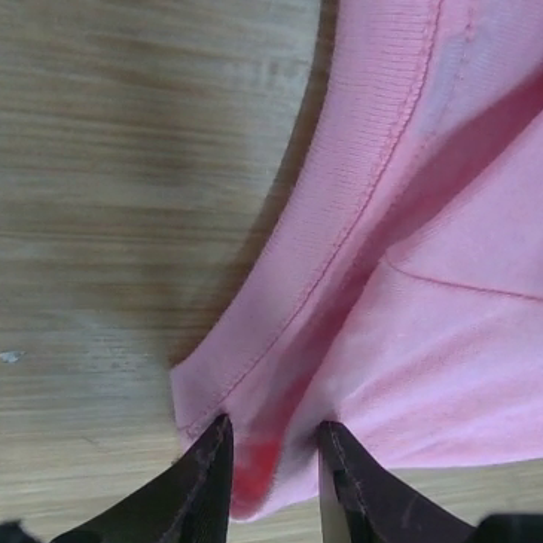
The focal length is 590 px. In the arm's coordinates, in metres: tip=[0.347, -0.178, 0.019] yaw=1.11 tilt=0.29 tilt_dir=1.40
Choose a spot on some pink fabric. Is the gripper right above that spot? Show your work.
Pink fabric: pixel (519, 235)
Where the gripper would land: (278, 428)
Gap right in the picture ≈ 0.052 m
Gap up in the picture ≈ 0.050 m
Picture right, in the arm's axes = (cos(yaw), sin(yaw)) = (cos(1.11), sin(1.11)) = (0.445, 0.896)
Picture up, in the arm's axes = (-sin(yaw), cos(yaw)) = (-0.896, 0.445)
Move = gap right × picture right + gap up × picture up = 0.052 × (0.445, 0.896) + 0.050 × (-0.896, 0.445) = (-0.022, 0.069) m
Target = tip + move = (0.347, -0.178) + (-0.022, 0.069) = (0.325, -0.109) m
Distance to move = √((-0.022)² + 0.069²) = 0.072 m
Lined up (within 0.02 m)? 0.072 ≥ 0.02, so no
